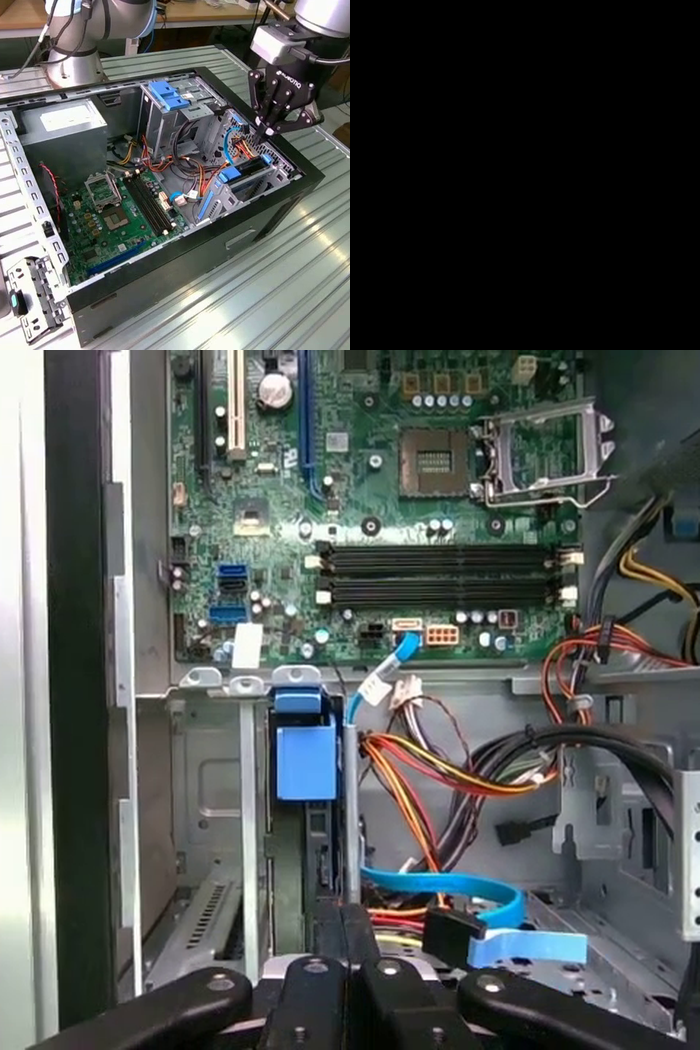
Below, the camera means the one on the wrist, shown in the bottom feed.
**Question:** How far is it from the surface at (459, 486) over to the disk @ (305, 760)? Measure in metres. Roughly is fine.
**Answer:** 0.22 metres

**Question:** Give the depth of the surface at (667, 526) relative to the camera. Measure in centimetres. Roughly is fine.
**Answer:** 37 centimetres

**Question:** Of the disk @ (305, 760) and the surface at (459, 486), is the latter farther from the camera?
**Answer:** yes

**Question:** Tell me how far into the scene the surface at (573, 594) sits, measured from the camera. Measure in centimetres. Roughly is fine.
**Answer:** 34 centimetres

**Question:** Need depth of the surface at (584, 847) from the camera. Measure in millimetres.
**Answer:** 315 millimetres

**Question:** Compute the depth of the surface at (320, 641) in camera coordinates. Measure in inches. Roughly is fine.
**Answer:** 13 inches

